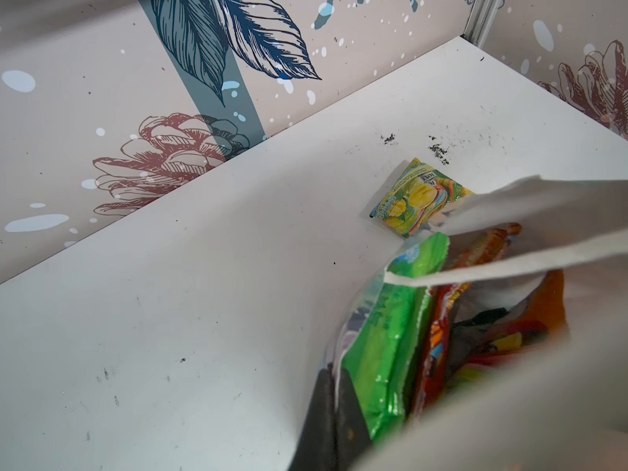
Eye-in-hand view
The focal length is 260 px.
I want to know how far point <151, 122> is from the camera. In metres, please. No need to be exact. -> 0.41
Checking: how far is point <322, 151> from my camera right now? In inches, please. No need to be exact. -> 19
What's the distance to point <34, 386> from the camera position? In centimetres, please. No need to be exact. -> 37
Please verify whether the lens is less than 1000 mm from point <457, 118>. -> Yep
